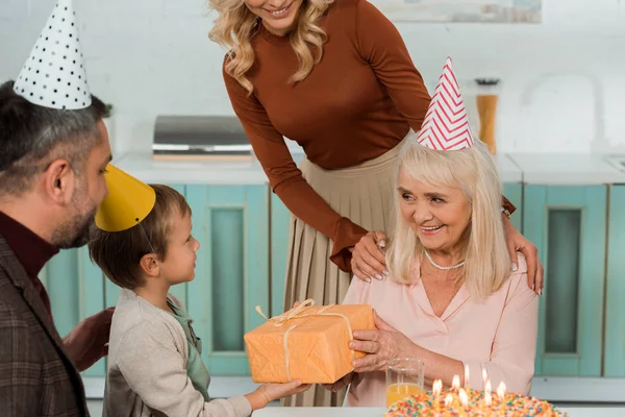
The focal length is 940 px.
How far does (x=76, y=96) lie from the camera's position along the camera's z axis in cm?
146

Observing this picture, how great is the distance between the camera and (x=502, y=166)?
11.5 ft

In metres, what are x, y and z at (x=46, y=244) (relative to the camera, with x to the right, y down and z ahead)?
(-0.40, 0.05, 1.44)

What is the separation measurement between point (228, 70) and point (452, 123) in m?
0.64

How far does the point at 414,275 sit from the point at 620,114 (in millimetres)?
1999

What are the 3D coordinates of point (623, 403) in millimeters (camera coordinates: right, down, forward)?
(1157, 727, 3514)

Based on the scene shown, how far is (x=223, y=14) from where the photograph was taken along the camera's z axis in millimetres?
2297

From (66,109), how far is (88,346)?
28.9 inches

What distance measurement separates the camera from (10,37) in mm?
3832

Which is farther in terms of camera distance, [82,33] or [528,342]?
[82,33]

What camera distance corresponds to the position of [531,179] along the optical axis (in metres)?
3.38

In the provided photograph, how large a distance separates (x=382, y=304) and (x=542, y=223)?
4.76ft

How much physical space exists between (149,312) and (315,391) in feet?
2.94

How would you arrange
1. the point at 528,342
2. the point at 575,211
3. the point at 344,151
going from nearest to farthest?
the point at 528,342 → the point at 344,151 → the point at 575,211

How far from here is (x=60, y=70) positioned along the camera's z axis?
1.48 meters

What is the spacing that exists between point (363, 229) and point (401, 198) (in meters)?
0.31

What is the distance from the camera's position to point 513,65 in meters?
3.77

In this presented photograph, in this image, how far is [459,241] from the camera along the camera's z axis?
2.12 meters

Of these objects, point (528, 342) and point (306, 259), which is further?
point (306, 259)

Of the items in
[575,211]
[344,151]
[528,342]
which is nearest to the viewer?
[528,342]

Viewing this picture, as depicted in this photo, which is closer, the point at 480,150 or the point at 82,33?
the point at 480,150

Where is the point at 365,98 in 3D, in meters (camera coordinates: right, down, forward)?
(0.13, -0.27, 2.31)

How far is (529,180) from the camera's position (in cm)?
338
